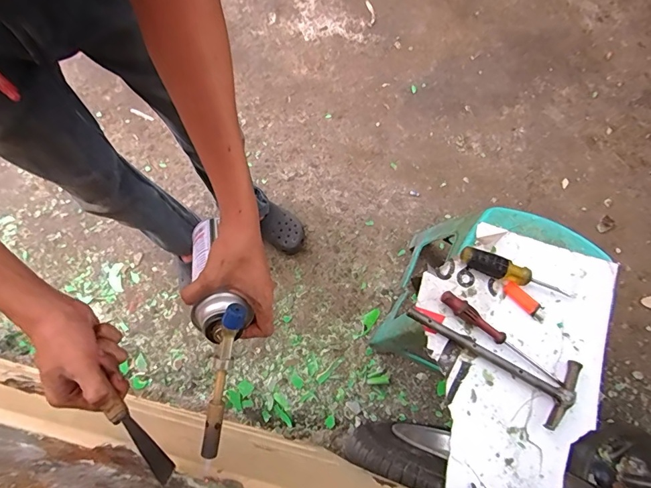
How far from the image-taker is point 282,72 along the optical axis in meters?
1.283

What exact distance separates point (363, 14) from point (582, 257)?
1.067 metres

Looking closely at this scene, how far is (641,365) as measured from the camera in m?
1.046

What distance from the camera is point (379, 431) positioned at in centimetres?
76.4

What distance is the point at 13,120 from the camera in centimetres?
53.2

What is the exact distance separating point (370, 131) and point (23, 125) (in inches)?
35.44

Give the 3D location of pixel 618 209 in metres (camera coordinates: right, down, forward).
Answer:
(0.824, -0.097, 1.153)

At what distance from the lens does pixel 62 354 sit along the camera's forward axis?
0.367 metres

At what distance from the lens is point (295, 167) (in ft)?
3.949

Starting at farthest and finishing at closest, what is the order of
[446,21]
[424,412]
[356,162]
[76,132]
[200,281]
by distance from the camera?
[446,21] → [356,162] → [424,412] → [76,132] → [200,281]

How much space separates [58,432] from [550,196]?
4.039ft

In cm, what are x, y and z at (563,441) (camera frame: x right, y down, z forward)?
(33.0, 27.4, 56.8)

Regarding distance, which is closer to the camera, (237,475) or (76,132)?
(237,475)

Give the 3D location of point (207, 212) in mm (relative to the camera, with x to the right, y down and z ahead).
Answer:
(-338, -89, 1174)

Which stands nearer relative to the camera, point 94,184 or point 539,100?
point 94,184

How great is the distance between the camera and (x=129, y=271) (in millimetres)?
1131

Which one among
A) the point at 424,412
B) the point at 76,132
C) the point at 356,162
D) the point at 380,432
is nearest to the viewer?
the point at 76,132

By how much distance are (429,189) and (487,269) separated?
59.6 cm

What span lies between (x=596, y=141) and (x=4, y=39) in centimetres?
139.5

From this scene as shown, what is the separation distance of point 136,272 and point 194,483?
847mm

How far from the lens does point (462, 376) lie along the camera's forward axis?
0.604 metres

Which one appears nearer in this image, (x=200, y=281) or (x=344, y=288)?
(x=200, y=281)

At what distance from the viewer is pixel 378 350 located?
1062mm
